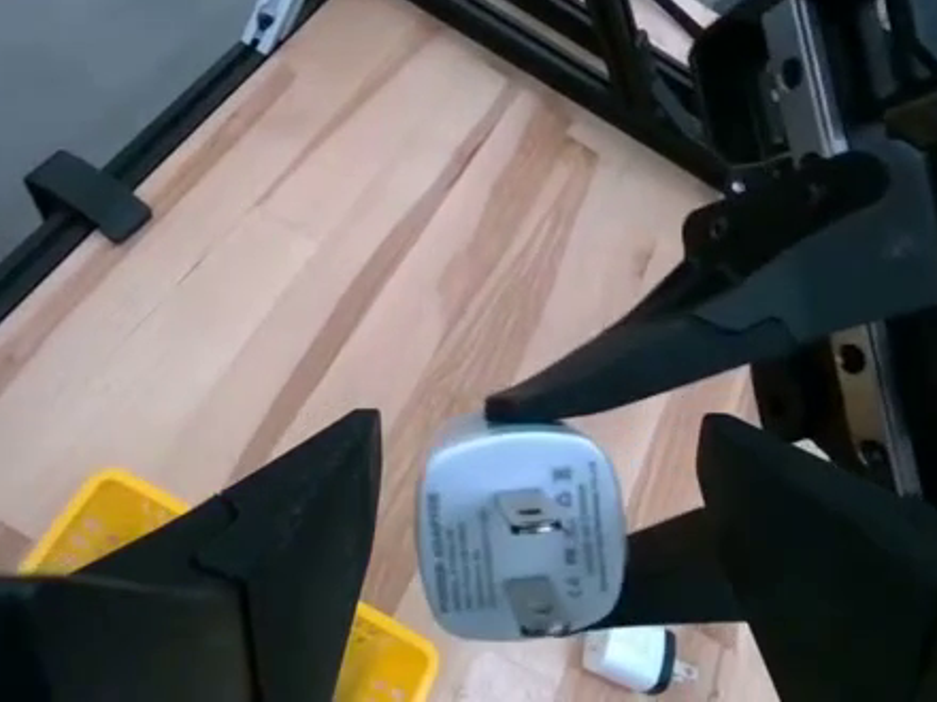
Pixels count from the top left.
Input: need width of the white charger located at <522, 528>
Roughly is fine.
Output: 3 cm.
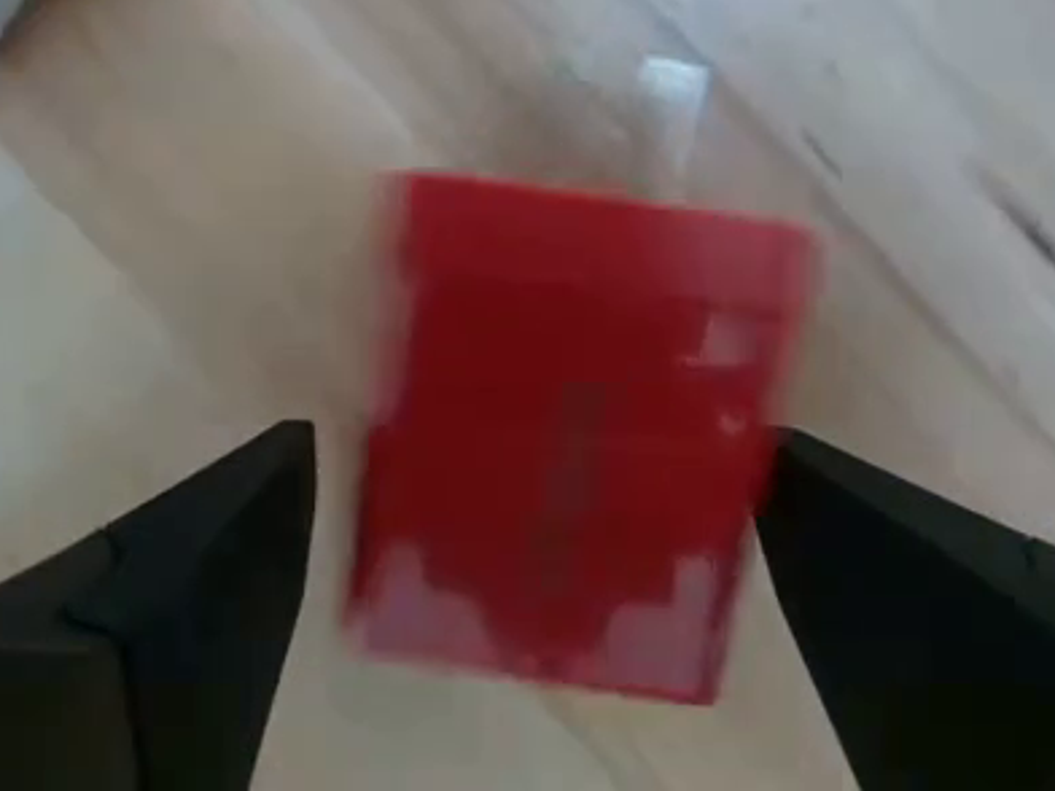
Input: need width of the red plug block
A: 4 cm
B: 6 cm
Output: A
